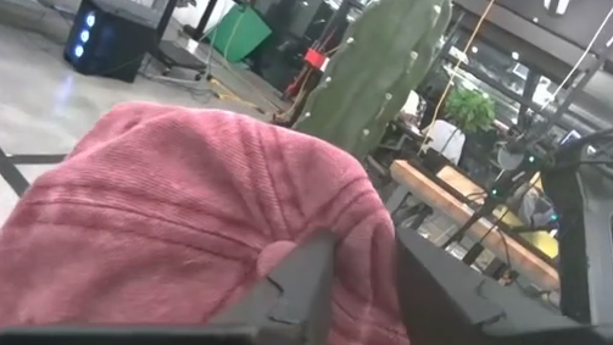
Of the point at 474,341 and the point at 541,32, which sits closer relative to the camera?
the point at 474,341

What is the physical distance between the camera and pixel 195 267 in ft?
0.39

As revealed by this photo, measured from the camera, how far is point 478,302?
63 millimetres

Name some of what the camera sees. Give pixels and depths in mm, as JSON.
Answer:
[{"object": "crown", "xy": [356, 218], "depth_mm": 112}, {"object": "hat", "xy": [180, 223], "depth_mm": 120}]

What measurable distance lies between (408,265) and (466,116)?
1.74 meters

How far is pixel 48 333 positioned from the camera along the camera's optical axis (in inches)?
1.42

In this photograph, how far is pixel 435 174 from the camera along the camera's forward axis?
1.73 metres

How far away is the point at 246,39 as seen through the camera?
5.08 m

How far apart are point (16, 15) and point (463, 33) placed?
4124 mm

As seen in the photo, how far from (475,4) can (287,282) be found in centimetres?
478.5

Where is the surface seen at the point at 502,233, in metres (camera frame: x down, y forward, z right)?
(0.240, 1.506, 0.774)

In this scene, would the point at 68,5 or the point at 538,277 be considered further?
the point at 68,5

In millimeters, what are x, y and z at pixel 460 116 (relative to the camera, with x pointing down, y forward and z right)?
(-244, 1685, 669)

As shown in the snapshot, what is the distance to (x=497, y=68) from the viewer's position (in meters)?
4.11

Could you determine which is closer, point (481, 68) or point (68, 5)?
point (68, 5)

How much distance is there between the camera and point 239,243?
120 mm

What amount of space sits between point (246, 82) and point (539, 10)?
11.073 feet

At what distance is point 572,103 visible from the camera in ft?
12.51
